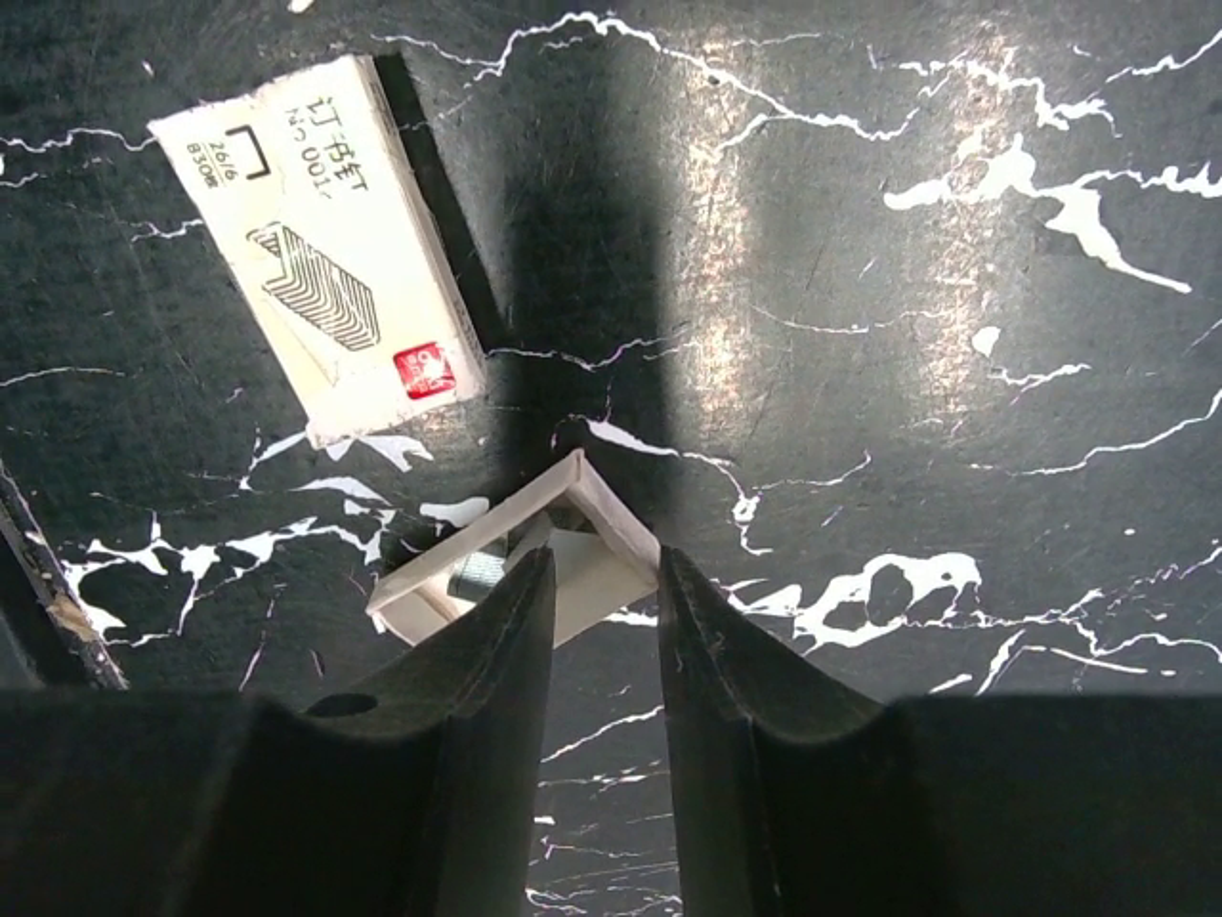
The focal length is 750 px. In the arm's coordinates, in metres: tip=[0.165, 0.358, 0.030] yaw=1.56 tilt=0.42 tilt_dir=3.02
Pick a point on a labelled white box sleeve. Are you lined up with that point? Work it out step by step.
Labelled white box sleeve: pixel (316, 268)
Where the gripper would land: (604, 565)
Gap right in the picture ≈ -0.046 m
Gap up in the picture ≈ 0.061 m
Picture right, in the arm's axes = (cos(yaw), sin(yaw)) = (cos(1.56), sin(1.56)) = (0.011, 1.000)
Picture up, in the arm's axes = (-sin(yaw), cos(yaw)) = (-1.000, 0.011)
Move = gap right × picture right + gap up × picture up = -0.046 × (0.011, 1.000) + 0.061 × (-1.000, 0.011) = (-0.062, -0.045) m
Goal = tip + move = (0.165, 0.358) + (-0.062, -0.045) = (0.103, 0.313) m
Distance to move = √((-0.062)² + (-0.045)²) = 0.077 m
Lined up (within 0.02 m)? 0.077 ≥ 0.02, so no
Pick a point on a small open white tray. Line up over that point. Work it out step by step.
Small open white tray: pixel (615, 526)
Where the gripper would land: (604, 565)
Gap right in the picture ≈ 0.002 m
Gap up in the picture ≈ 0.009 m
Picture right, in the arm's axes = (cos(yaw), sin(yaw)) = (cos(1.56), sin(1.56)) = (0.011, 1.000)
Picture up, in the arm's axes = (-sin(yaw), cos(yaw)) = (-1.000, 0.011)
Move = gap right × picture right + gap up × picture up = 0.002 × (0.011, 1.000) + 0.009 × (-1.000, 0.011) = (-0.009, 0.002) m
Goal = tip + move = (0.165, 0.358) + (-0.009, 0.002) = (0.156, 0.360) m
Distance to move = √((-0.009)² + 0.002²) = 0.009 m
Lined up to begin with (within 0.02 m)? 0.009 < 0.02, so yes
